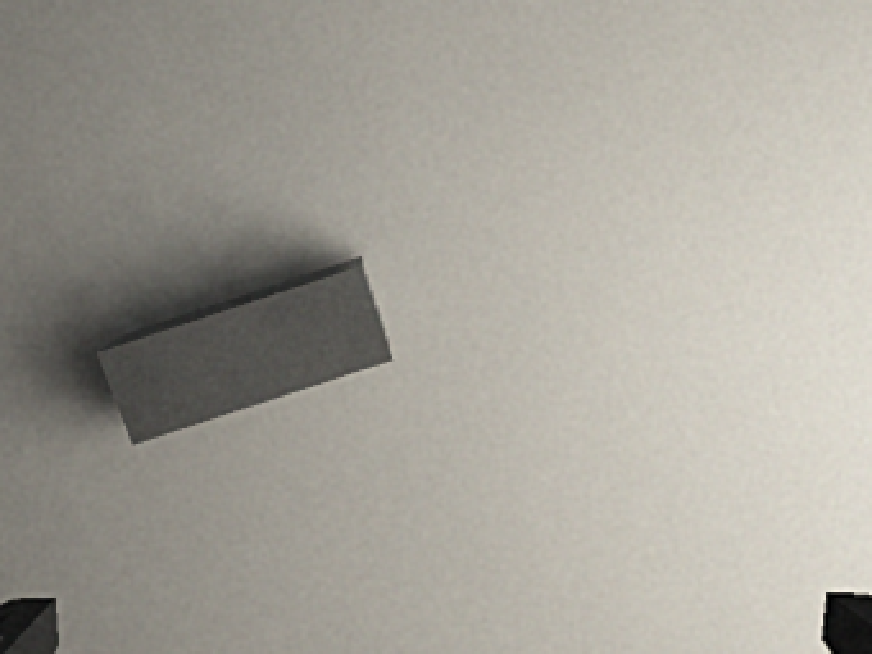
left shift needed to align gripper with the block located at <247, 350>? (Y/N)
Y

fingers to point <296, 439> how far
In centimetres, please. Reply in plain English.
About 13.0 cm from point <296, 439>.

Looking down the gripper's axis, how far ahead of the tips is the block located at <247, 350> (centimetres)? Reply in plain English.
10.6 cm or so.

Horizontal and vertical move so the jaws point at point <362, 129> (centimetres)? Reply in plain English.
Slide 0.9 cm left and 5.7 cm up.

